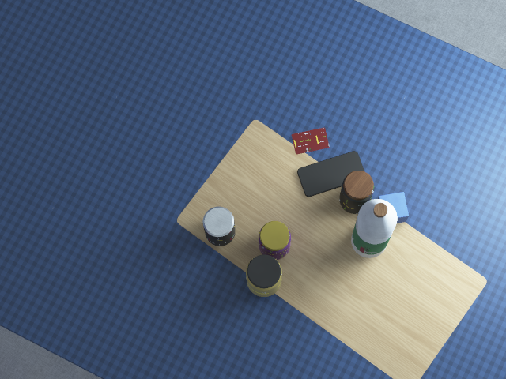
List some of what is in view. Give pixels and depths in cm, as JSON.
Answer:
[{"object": "card", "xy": [310, 140], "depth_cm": 297.5}]

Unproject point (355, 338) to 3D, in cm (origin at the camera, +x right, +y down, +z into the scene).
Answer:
(24.4, 35.5, 284.7)

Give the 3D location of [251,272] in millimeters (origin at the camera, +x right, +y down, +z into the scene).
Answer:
(-5, 192, 2776)

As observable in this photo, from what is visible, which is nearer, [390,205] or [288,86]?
[390,205]

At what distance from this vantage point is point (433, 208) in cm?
292.9

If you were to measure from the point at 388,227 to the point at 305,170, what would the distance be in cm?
36.1

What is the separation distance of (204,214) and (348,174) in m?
0.377

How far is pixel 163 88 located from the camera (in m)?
3.018

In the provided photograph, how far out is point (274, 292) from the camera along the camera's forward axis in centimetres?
285.9

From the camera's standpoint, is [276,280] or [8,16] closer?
[276,280]

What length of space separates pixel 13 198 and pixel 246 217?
1.894 feet

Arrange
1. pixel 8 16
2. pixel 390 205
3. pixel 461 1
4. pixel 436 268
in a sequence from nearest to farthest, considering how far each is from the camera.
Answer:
pixel 390 205 → pixel 436 268 → pixel 8 16 → pixel 461 1

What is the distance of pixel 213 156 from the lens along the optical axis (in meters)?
2.970

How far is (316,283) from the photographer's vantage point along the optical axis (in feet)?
9.457

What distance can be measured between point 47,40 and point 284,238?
0.816 meters

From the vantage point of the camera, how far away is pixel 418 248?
9.521 ft

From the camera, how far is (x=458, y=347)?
2.840m

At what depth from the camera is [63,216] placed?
2934mm
